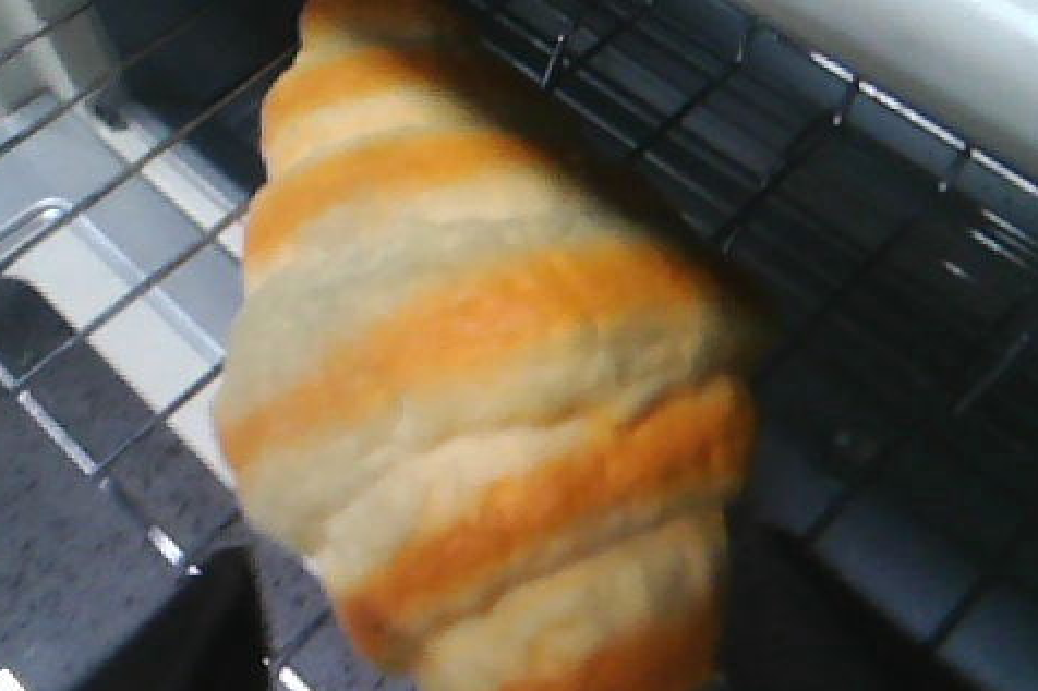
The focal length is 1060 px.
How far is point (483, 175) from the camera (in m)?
0.15
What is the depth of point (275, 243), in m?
0.16
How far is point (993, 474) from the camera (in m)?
0.22
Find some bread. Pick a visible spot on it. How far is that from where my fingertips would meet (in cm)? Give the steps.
Where the fingertips would meet: at (507, 616), depth ≈ 11.7 cm
Bread: at (485, 413), depth ≈ 14.4 cm
Ahead = object depth - fingertip depth = 14.4 - 11.7 = 2.7 cm
Right of the fingertips ≈ -0.3 cm
Down from the fingertips ≈ -2.0 cm
Total distance = sqrt(ahead^2 + right^2 + down^2) = sqrt(2.7^2 + (-0.3)^2 + (-2.0)^2) = 3.4 cm
